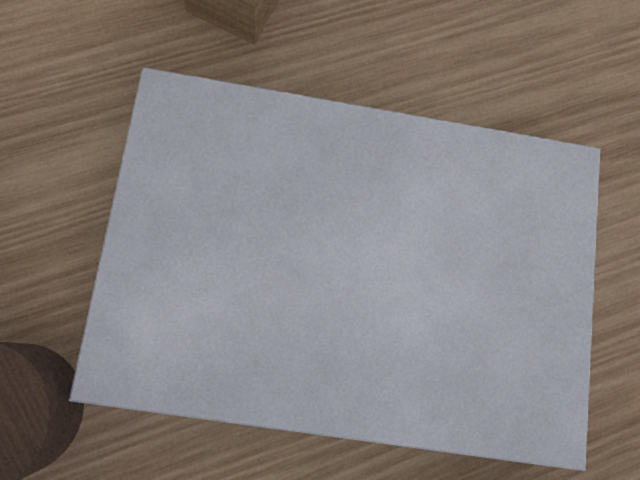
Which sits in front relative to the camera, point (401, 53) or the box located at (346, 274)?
The box located at (346, 274).
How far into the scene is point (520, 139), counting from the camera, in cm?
27.4 cm.
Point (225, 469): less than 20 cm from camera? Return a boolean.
False
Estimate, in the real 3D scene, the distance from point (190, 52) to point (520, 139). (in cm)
16.4 cm.
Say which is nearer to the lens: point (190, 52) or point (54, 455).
Point (54, 455).
